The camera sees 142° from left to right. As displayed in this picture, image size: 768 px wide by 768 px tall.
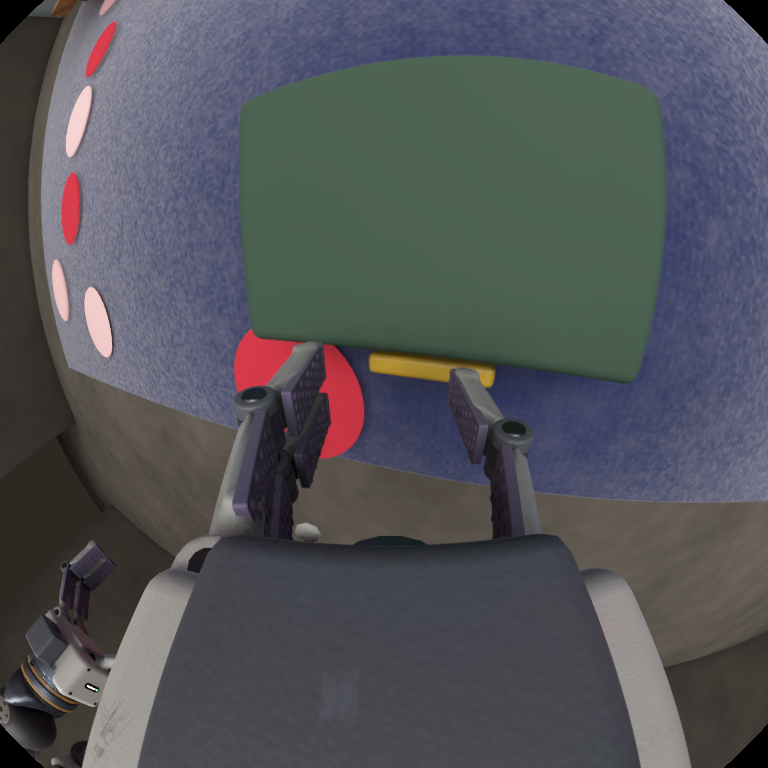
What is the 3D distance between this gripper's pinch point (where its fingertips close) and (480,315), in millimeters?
68

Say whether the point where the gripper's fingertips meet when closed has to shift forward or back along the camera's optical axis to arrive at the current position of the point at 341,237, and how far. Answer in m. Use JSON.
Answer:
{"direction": "forward", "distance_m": 0.023}

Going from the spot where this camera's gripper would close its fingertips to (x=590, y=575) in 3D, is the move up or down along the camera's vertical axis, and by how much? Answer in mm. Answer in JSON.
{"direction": "down", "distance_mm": 22}

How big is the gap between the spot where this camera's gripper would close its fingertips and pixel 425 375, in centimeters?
6.2

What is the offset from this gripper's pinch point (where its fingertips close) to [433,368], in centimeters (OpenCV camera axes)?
(2.8, -1.7, 5.2)

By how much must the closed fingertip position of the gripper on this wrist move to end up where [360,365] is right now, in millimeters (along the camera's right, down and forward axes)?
(-23, -25, 141)

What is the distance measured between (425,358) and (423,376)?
11 millimetres

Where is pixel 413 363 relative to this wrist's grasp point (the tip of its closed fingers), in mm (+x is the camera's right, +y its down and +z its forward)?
(16, -21, 55)

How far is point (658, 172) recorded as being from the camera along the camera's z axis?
84 millimetres

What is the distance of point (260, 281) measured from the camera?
0.18m

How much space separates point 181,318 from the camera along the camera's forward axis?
32.5 cm

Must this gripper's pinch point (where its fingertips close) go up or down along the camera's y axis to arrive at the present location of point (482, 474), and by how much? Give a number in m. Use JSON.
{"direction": "down", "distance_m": 0.081}

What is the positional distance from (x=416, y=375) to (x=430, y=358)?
0.045 ft

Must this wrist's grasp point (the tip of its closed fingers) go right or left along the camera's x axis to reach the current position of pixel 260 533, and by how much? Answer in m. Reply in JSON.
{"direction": "left", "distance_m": 0.028}

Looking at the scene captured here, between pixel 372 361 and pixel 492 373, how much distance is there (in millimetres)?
75

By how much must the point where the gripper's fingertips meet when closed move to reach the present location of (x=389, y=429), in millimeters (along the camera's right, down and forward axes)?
(4, 36, 162)

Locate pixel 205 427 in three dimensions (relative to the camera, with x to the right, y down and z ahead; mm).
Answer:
(-279, 68, 424)

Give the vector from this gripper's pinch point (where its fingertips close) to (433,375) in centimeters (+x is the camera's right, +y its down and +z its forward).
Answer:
(2.8, -1.3, 5.4)

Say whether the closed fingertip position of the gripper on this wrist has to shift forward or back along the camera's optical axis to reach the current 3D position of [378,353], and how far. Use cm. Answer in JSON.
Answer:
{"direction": "forward", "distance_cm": 6.3}

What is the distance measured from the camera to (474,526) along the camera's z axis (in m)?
0.34
